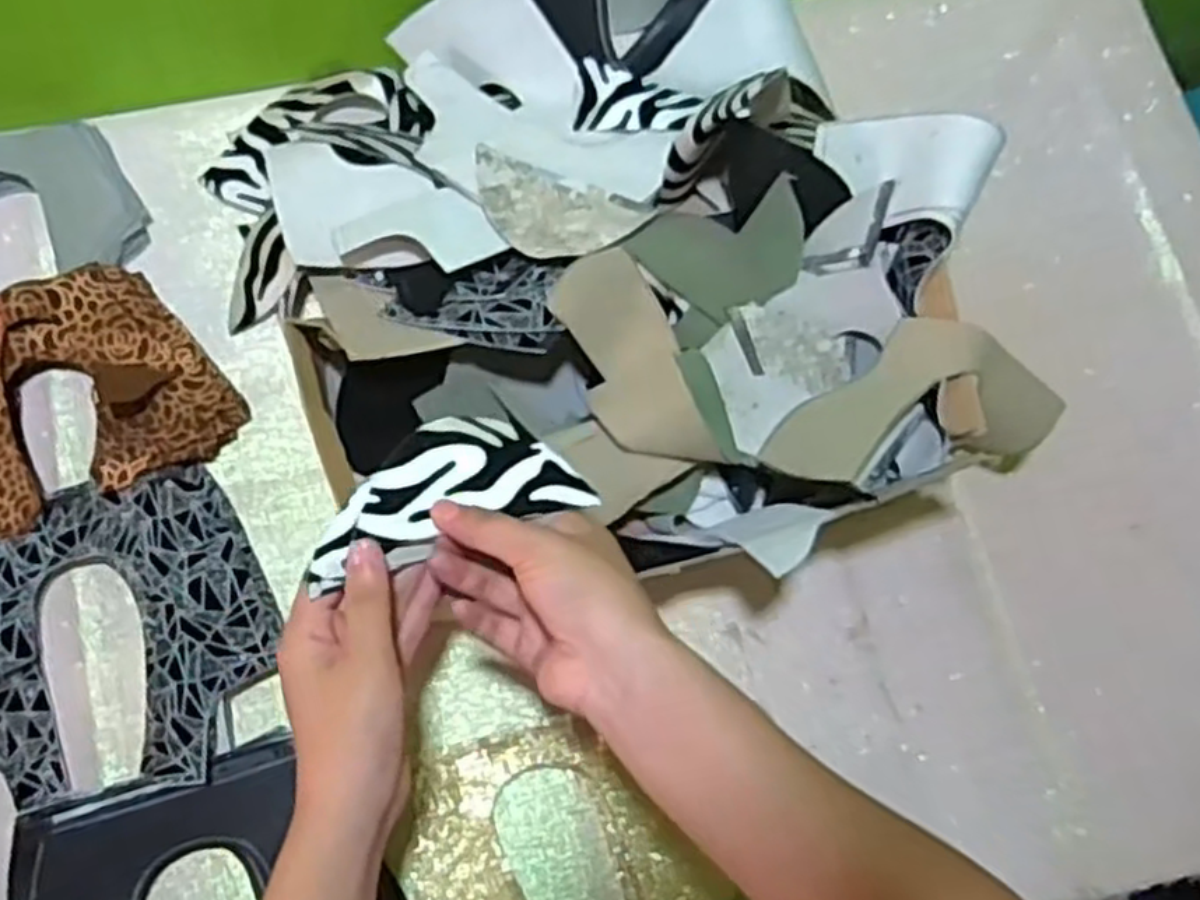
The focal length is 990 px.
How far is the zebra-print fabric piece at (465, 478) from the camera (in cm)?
44.3
